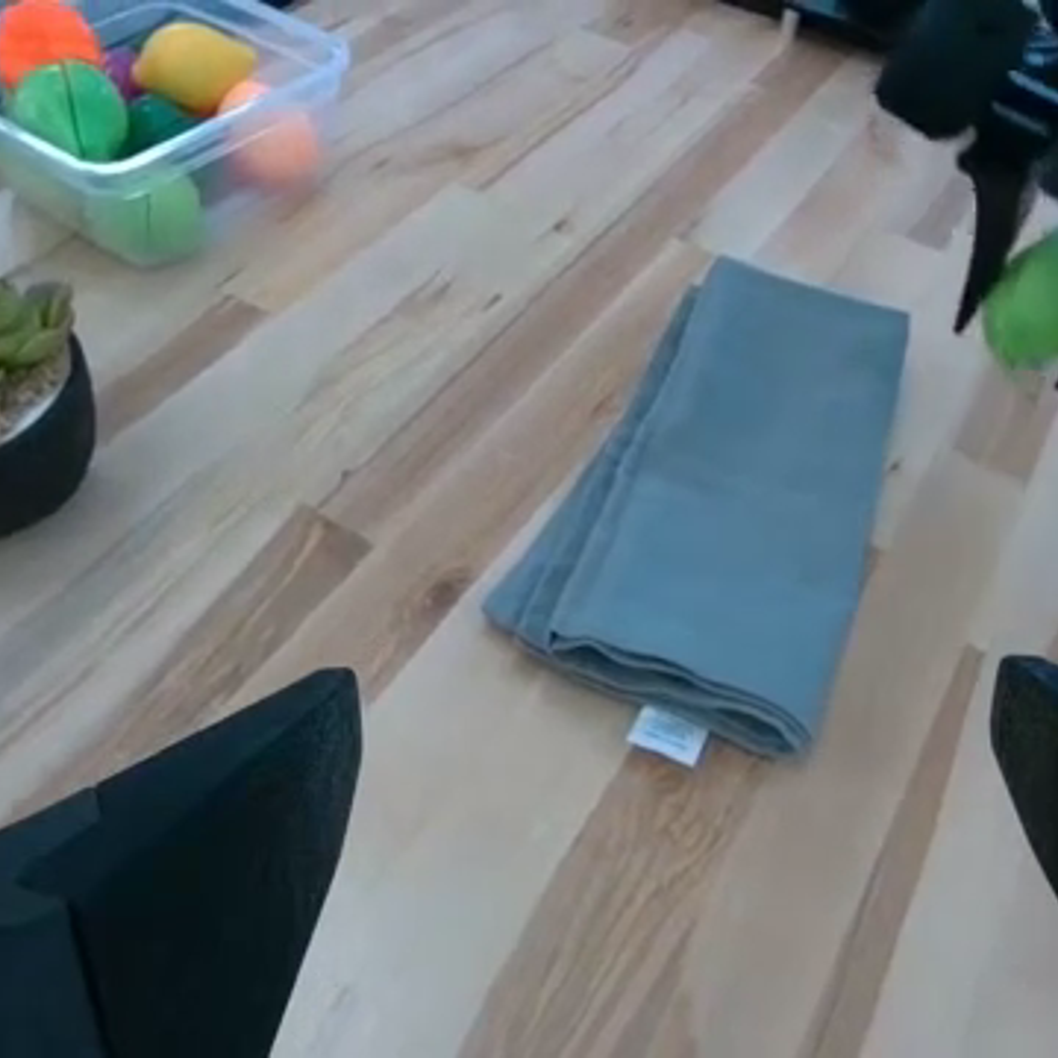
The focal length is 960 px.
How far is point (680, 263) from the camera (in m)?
0.518
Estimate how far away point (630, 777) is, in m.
0.334
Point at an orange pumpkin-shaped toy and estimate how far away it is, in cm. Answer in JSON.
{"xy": [51, 42], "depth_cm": 46.5}
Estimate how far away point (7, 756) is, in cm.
32.3
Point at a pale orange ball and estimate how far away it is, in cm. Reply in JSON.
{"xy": [277, 151], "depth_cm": 50.4}
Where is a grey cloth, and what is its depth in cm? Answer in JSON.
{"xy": [677, 592], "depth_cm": 35.7}
